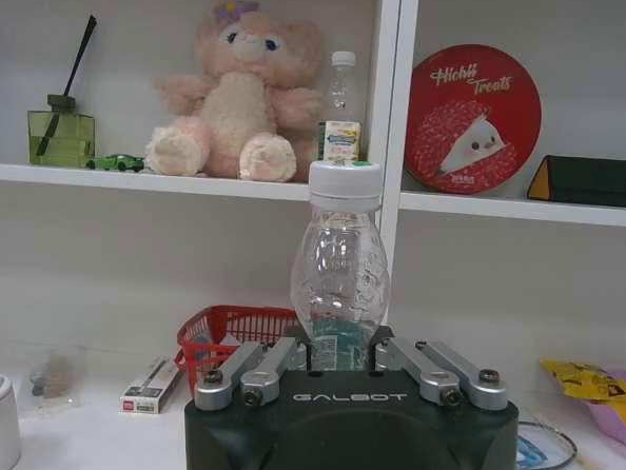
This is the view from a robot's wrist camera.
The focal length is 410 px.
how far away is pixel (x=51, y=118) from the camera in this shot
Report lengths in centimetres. 69.2 cm
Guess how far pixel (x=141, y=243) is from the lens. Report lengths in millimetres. 750 mm
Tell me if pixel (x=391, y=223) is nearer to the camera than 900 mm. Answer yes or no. yes
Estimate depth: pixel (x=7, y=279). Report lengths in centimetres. 77.9 cm
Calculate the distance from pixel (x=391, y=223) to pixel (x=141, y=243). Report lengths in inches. 19.3 in
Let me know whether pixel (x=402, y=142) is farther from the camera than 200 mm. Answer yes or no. yes
